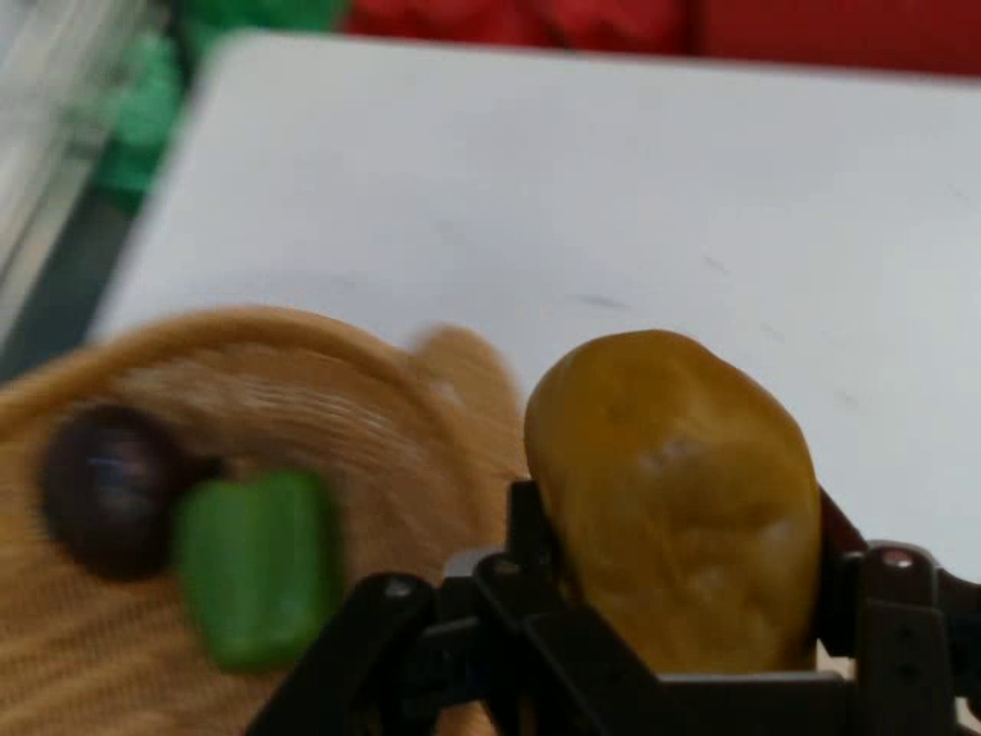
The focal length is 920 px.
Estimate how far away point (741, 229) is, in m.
0.509
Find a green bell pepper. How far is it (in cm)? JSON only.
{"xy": [258, 568], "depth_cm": 38.5}
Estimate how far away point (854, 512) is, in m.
0.433
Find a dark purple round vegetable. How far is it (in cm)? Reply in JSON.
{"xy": [108, 488], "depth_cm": 40.5}
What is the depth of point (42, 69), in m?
0.636
